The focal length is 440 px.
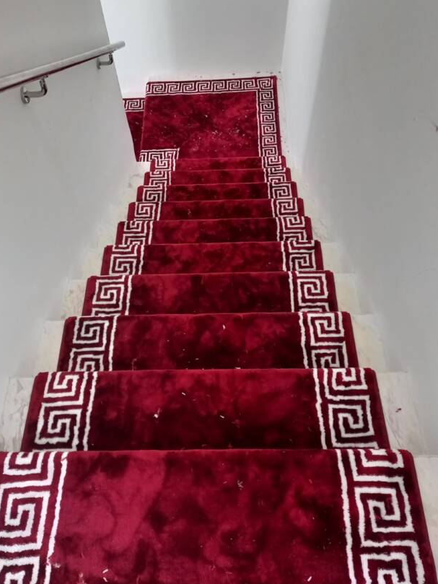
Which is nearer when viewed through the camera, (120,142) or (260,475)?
(260,475)

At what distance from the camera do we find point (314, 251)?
191 centimetres

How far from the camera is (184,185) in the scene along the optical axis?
9.38 feet

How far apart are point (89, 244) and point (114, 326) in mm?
736

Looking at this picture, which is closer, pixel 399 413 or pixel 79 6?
pixel 399 413

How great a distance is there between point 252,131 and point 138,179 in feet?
4.77

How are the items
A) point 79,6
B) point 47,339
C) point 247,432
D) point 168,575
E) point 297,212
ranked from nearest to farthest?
point 168,575 < point 247,432 < point 47,339 < point 79,6 < point 297,212

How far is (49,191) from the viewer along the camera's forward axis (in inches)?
62.5

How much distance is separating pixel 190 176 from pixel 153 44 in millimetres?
2075

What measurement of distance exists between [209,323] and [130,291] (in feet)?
1.30

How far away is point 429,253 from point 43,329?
1.20 m

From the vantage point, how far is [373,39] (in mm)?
1467

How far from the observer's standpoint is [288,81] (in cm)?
387

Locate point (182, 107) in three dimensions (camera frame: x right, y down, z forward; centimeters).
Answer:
(-36, -183, 429)

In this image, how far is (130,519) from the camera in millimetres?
942

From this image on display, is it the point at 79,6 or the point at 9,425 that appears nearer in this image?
the point at 9,425

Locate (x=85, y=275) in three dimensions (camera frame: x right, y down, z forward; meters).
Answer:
(-0.58, -0.07, 1.90)

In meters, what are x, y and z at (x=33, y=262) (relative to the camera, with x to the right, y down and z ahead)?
(-0.61, -0.10, 1.43)

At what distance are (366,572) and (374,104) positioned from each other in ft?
4.45

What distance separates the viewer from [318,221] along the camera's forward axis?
239 centimetres

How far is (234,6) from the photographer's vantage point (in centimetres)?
402

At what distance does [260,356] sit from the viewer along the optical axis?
1.37 metres

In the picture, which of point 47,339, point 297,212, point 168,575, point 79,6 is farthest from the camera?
point 297,212
